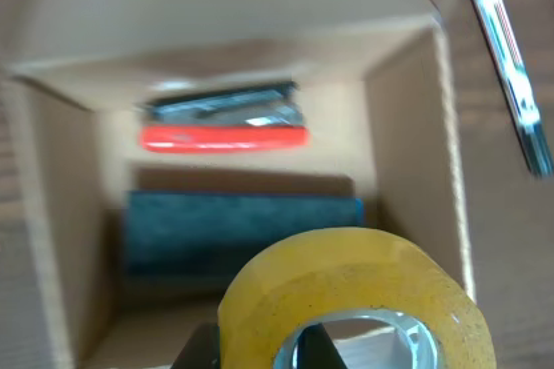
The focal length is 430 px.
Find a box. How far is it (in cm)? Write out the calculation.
Pixel: (123, 28)
Endpoints: (20, 166), (460, 166)
Size in pixels = 460 - 20 = 440 px
Physical size: about 19.3 cm
Depth = focal length * physical size / size in pixels = 430 * 19.3 / 440 = 18.9 cm
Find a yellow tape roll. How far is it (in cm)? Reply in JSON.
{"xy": [333, 271], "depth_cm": 8.8}
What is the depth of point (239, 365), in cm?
8.7
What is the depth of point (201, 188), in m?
0.285
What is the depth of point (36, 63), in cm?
18.5
